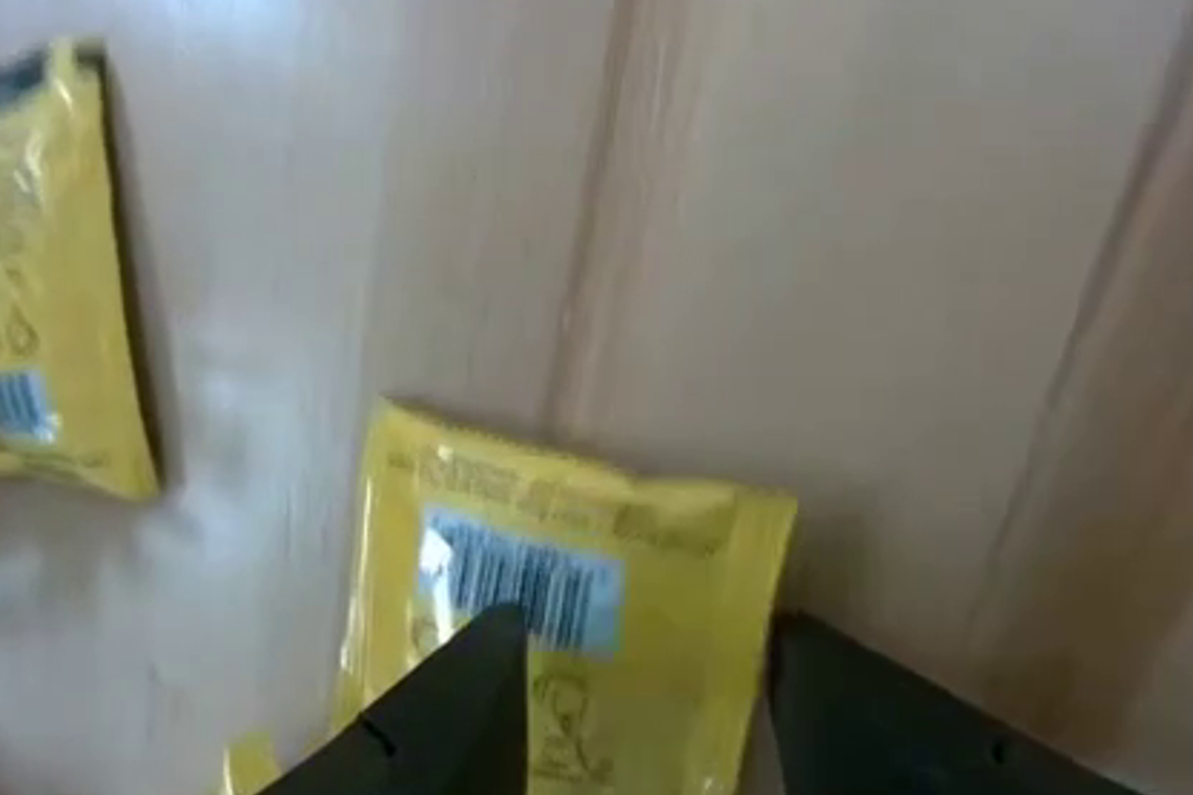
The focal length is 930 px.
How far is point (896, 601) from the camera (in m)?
0.10
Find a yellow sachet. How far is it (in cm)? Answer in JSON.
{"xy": [24, 394], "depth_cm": 16.7}
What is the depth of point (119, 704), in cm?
18.7
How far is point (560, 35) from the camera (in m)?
0.11
